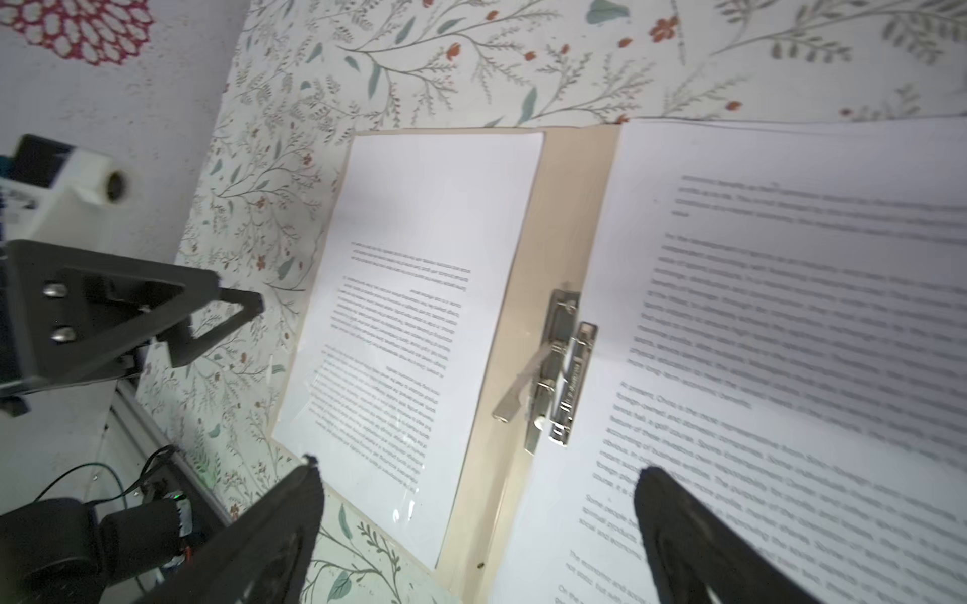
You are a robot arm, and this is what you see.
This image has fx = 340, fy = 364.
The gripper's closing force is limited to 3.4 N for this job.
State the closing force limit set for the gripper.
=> 3.4 N
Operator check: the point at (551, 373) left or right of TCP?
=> right
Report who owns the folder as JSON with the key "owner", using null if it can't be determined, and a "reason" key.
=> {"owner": null, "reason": "The photo doesn't show who owns the folder."}
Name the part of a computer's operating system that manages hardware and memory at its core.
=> The kernel
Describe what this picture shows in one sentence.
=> An open tan folder with a metal clip mechanism at its spine holds printed white pages on a floral-patterned cloth, with dark gripper fingers at the bottom edge and robot parts on the left.
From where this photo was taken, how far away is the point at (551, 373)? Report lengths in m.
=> 0.22 m
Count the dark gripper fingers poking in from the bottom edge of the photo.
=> Two gripper fingers
